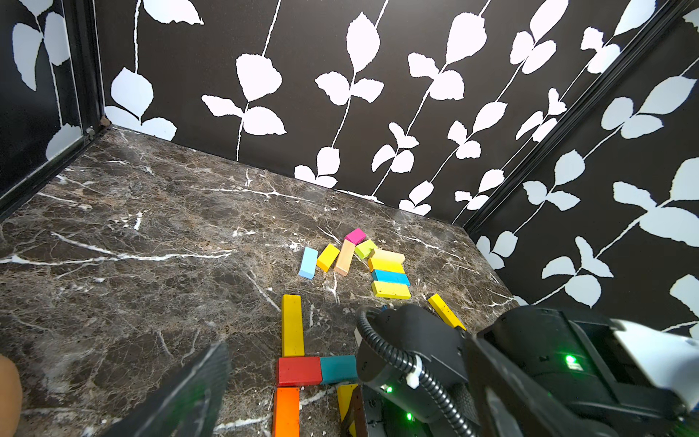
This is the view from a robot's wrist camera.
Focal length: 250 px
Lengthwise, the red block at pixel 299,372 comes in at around 6 centimetres.
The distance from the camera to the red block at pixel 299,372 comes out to 33 centimetres.
